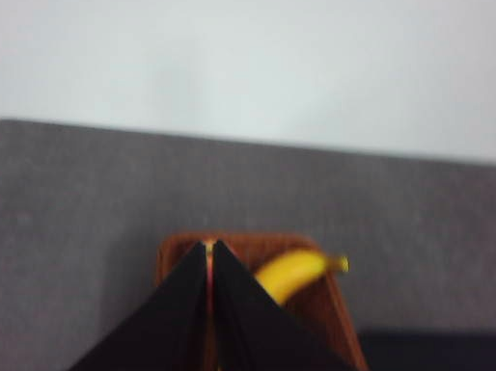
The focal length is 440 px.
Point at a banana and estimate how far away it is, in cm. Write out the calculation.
Position in the image: (297, 268)
Edge pixels: (293, 251), (309, 283)
Size in pixels = √((309 − 293)² + (283 − 251)²) = 36 px
Actual size ≈ 3.8 cm
Distance from the camera = focal length × actual size / size in pixels = 440 × 3.8 / 36 = 46.4 cm
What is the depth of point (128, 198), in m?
0.640
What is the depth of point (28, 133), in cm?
72.5
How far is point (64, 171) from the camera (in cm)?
66.6
